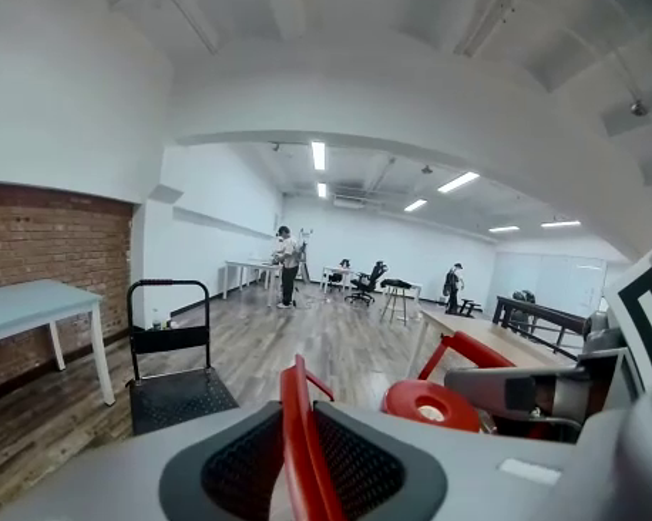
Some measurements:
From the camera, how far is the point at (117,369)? 1.06m.
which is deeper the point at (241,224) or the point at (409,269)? The point at (409,269).
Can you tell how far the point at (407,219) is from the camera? 6.44m.
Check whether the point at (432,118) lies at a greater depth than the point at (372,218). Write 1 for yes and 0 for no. 0
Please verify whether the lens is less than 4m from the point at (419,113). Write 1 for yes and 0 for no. 1
